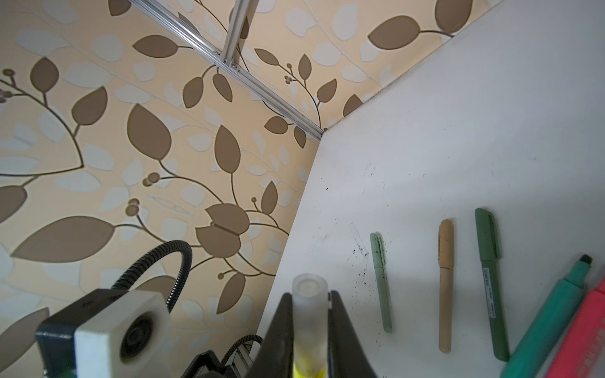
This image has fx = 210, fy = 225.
Of the spot at (69, 287) and the spot at (191, 330), which is a longer way from the camera?
The spot at (191, 330)
is the spot at (72, 220) more distant from the lens than the spot at (202, 320)
No
Where along the depth axis is the spot at (135, 91), counting from the camera? Roughly is fine. Don't use digits.
Fifty-eight centimetres
distance camera the spot at (532, 270)
Roughly is fine. Don't use digits.
Twenty centimetres
Where along the depth axis is the spot at (195, 279), counting from the camera? Roughly is fine. Don't use digits.
Fifty-eight centimetres
So how far is the spot at (202, 320) from the spot at (69, 287)? Roughly is fine. Don't use digits.
Twenty-nine centimetres
The spot at (191, 330) from the spot at (72, 220), distance? Roughly is fine. Don't use digits.
Thirty-seven centimetres
